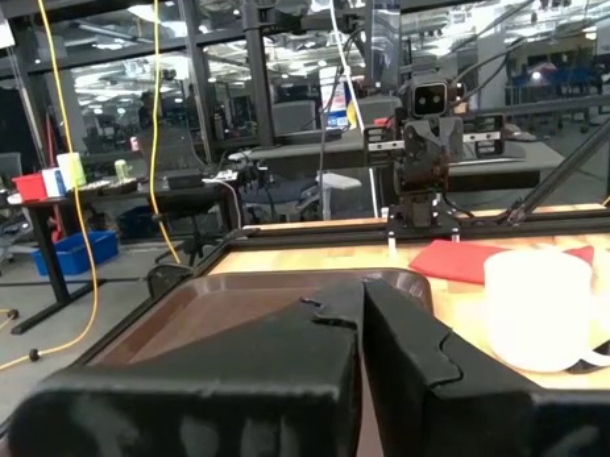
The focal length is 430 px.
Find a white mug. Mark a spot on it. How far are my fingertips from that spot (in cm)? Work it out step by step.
Where the fingertips would meet: at (347, 298), depth ~ 11.0 cm
White mug: at (536, 279), depth ~ 37.0 cm
Forward = object depth - fingertip depth = 37.0 - 11.0 = 26.0 cm
Right of the fingertips ~ 19.0 cm
Down from the fingertips ~ 3.0 cm
Distance = sqrt(forward**2 + right**2 + down**2) = sqrt(26.0**2 + 19.0**2 + 3.0**2) = 32.3 cm
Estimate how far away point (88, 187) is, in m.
2.20
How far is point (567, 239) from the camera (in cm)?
68.4
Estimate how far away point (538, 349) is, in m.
0.38
